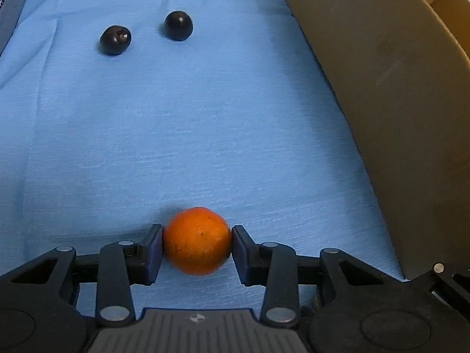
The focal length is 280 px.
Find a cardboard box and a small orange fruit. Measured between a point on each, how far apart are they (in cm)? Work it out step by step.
Cardboard box: at (416, 70), depth ≈ 14.9 cm
Small orange fruit: at (198, 239), depth ≈ 13.2 cm
Offset in the image plane ≈ 18.6 cm
Depth offset = 14.9 - 13.2 = 1.7 cm
Straight-line distance = sqrt(offset in the image plane^2 + depth offset^2) = sqrt(18.6^2 + 1.7^2) = 18.7 cm
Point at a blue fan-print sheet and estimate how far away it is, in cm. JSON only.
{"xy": [94, 147], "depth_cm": 19.0}
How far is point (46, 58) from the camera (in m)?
0.214
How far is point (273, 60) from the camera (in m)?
0.253
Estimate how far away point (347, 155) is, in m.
0.221
